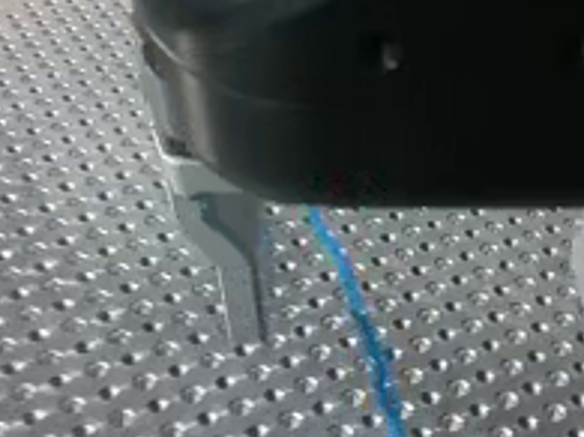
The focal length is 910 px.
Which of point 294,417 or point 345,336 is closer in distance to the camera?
point 294,417

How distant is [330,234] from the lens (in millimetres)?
449

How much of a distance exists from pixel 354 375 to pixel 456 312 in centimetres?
6.6

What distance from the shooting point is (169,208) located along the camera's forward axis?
18.15 inches

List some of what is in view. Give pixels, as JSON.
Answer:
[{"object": "blue cable", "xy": [384, 384]}]

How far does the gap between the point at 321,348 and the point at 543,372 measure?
9.6 centimetres

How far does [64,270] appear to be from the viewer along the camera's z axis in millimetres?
414

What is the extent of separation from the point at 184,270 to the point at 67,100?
170mm

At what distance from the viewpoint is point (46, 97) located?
53.9cm

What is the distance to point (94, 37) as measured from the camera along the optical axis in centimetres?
60.6

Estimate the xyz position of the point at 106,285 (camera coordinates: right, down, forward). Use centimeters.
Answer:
(-8.1, 3.0, 40.7)

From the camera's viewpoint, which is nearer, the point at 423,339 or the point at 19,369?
the point at 19,369

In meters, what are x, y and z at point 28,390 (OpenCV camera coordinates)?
(-0.101, 0.066, 0.357)

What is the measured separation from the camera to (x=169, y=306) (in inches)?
15.71

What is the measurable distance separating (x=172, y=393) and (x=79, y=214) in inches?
5.06

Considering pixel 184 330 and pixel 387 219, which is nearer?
pixel 184 330

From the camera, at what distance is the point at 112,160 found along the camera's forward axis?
19.34 inches

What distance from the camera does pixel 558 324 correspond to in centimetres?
40.8
